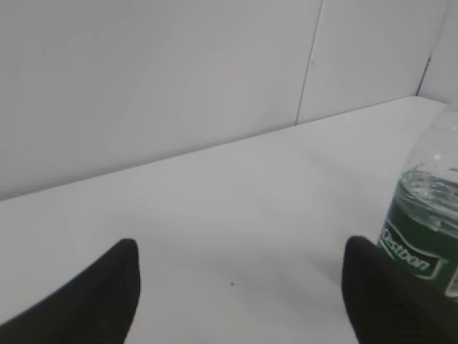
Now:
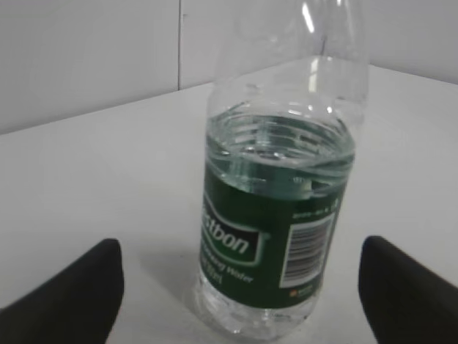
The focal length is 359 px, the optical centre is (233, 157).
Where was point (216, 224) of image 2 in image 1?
[403, 249]
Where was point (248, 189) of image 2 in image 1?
[436, 229]
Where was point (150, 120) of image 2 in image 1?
[283, 152]
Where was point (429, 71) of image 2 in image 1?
out of view
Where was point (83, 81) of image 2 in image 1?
[233, 116]
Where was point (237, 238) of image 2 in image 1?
[420, 260]
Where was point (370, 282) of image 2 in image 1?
on the gripper
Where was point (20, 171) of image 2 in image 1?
[205, 186]
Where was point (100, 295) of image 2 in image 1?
on the gripper
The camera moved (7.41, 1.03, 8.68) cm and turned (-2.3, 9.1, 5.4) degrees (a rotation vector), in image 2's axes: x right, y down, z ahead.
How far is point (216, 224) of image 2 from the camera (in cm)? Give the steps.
In image 1: (403, 249)
Lens distortion: small
Without the rotation = (403, 249) rotated by (2.3, -9.1, -5.4) degrees = (343, 216)
Disparity in x = 343 - 216 = 127 px
Pixels from centre = 343 - 233 = 110 px
Depth = (focal length * move right - pixels from centre * move ahead) / disparity = (359 * 7.41 - 110 * 8.68) / 127 = (2660.19 - 954.8) / 127 = 1705.39 / 127 = 13.4 cm
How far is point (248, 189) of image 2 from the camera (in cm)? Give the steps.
In image 1: (436, 229)
Lens distortion: small
Without the rotation = (436, 229) rotated by (2.3, -9.1, -5.4) degrees = (370, 194)
Disparity in x = 370 - 248 = 122 px
Pixels from centre = 370 - 233 = 137 px
Depth = (focal length * move right - pixels from centre * move ahead) / disparity = (359 * 7.41 - 137 * 8.68) / 122 = (2660.19 - 1189.16) / 122 = 1471.03 / 122 = 12.1 cm
